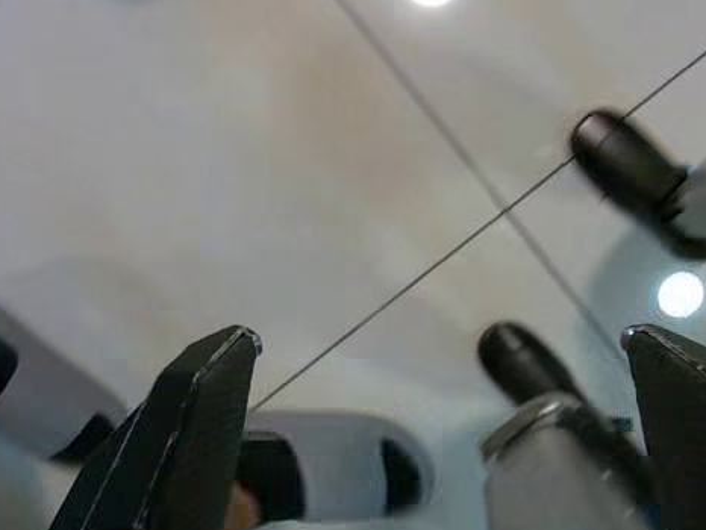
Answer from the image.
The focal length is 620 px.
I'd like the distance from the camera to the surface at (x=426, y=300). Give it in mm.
about 656 millimetres
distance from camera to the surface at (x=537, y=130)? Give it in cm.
about 62.8 centimetres
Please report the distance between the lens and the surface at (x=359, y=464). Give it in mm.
about 599 millimetres
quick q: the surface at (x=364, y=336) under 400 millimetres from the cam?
no
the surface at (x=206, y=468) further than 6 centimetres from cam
yes
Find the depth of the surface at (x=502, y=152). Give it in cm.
about 62.8 centimetres
